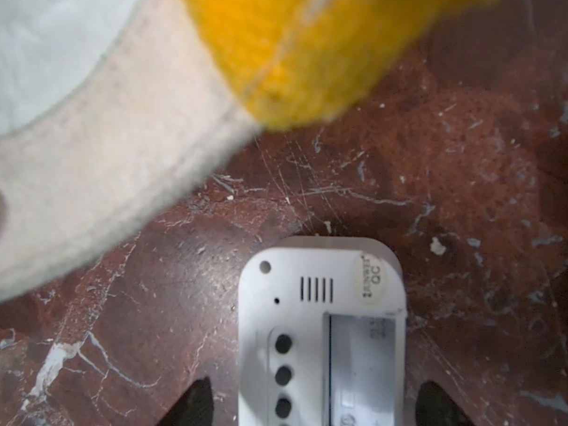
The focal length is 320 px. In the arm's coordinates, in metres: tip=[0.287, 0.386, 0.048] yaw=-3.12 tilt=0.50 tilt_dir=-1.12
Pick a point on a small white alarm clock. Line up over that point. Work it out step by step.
Small white alarm clock: at (320, 368)
Going straight down, the gripper lands at: (317, 382)
Gap right in the picture ≈ 0.001 m
Gap up in the picture ≈ 0.004 m
Picture right, in the arm's axes = (cos(yaw), sin(yaw)) = (cos(-3.12), sin(-3.12)) = (-1.000, -0.022)
Picture up, in the arm's axes = (-sin(yaw), cos(yaw)) = (0.022, -1.000)
Move = gap right * picture right + gap up * picture up = 0.001 * (-1.000, -0.022) + 0.004 * (0.022, -1.000) = (-0.001, -0.004) m
New position = tip + move = (0.287, 0.386) + (-0.001, -0.004) = (0.286, 0.382) m
Distance to move = sqrt((-0.001)^2 + (-0.004)^2) = 0.004 m
Lined up before the move (within 0.02 m)? 0.004 < 0.02, so yes
